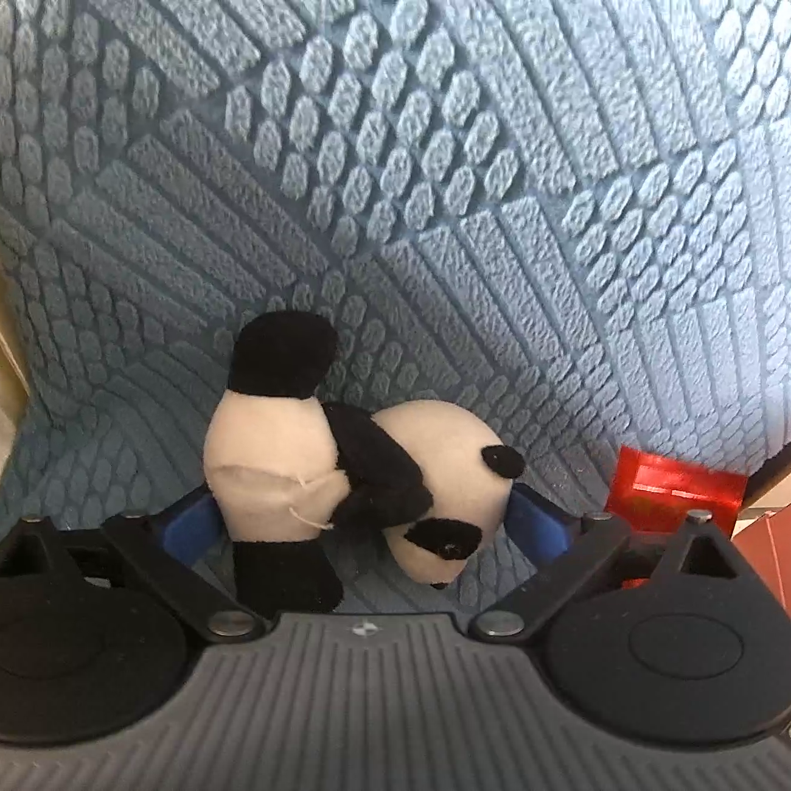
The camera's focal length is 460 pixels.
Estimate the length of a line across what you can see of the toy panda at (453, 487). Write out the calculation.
Real span ≈ 5.5 cm
Endpoints: (445, 402), (461, 570)
Apparent span = sqrt((461 - 445)^2 + (570 - 402)^2) = 169 px
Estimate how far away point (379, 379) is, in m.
0.160
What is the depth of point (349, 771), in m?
0.035
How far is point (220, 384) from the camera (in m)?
0.159
